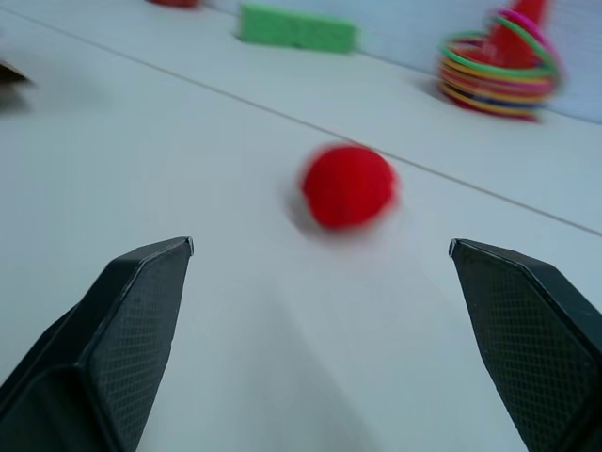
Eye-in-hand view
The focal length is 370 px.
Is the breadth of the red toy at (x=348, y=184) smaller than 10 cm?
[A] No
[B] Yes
B
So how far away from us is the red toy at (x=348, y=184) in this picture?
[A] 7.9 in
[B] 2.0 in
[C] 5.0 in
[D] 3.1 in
A
